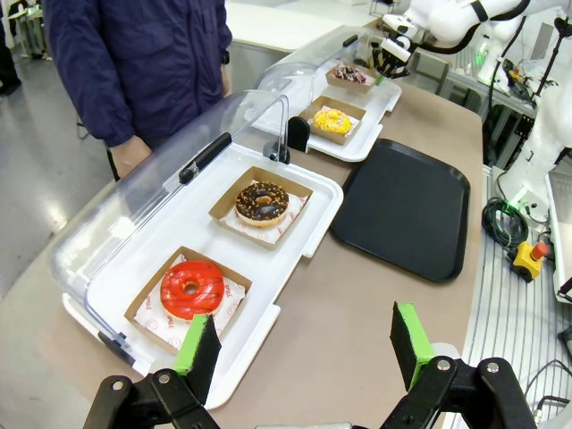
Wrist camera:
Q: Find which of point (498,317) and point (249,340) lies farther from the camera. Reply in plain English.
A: Point (498,317) is further.
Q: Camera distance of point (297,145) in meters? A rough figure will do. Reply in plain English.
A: 0.69 m, roughly.
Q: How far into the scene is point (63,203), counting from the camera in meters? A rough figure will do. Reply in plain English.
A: That's 1.63 m.
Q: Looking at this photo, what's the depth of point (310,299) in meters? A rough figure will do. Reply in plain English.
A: I'd estimate 0.48 m.
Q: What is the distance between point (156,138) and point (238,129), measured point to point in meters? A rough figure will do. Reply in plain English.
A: About 0.35 m.
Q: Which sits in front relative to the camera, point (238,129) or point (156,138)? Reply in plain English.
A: The closer one is point (238,129).
